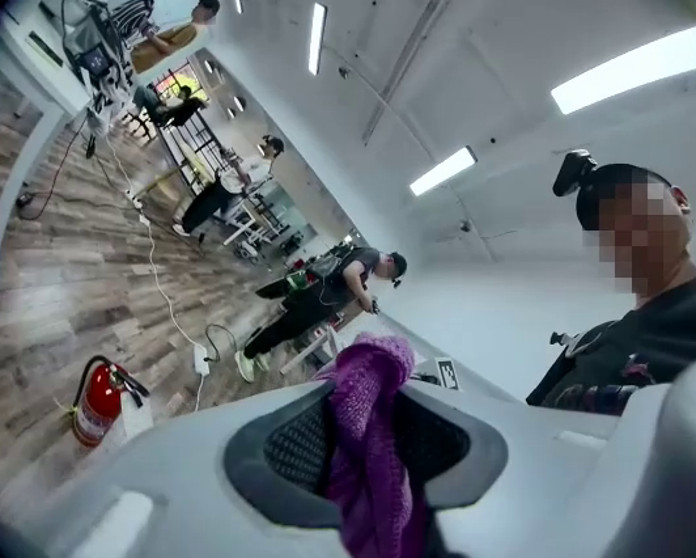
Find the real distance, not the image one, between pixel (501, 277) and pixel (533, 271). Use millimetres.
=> Estimated: 388 mm.
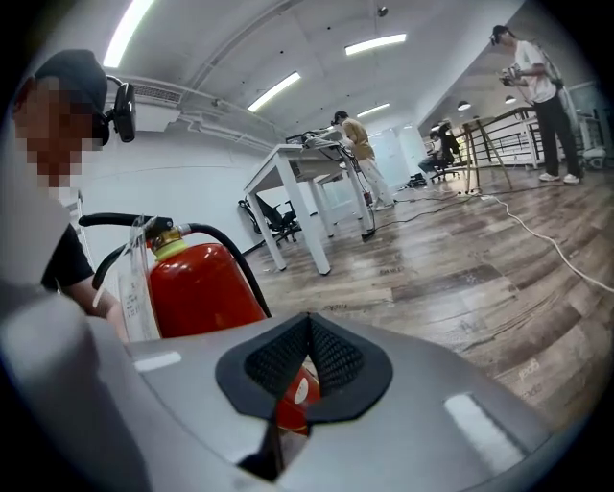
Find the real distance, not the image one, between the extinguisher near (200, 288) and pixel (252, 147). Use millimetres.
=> Estimated: 4904 mm.
